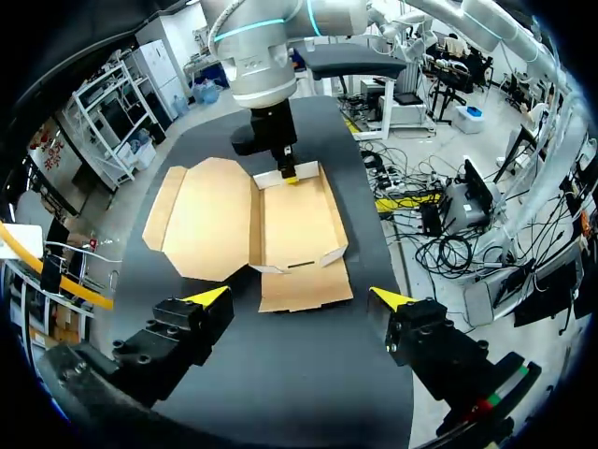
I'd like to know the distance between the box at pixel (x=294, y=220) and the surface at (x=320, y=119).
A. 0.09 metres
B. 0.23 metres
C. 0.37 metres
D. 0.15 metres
C
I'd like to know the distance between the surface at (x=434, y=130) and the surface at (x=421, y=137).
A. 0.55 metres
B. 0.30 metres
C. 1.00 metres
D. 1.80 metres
B
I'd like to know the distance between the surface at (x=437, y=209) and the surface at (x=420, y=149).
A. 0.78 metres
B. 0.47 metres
A
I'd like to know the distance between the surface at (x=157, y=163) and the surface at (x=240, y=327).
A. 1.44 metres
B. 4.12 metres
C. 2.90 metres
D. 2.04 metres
C
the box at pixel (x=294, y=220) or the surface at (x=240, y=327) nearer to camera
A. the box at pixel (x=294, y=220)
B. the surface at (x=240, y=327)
B
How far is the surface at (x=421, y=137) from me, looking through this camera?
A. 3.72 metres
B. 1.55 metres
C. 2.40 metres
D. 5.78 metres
B
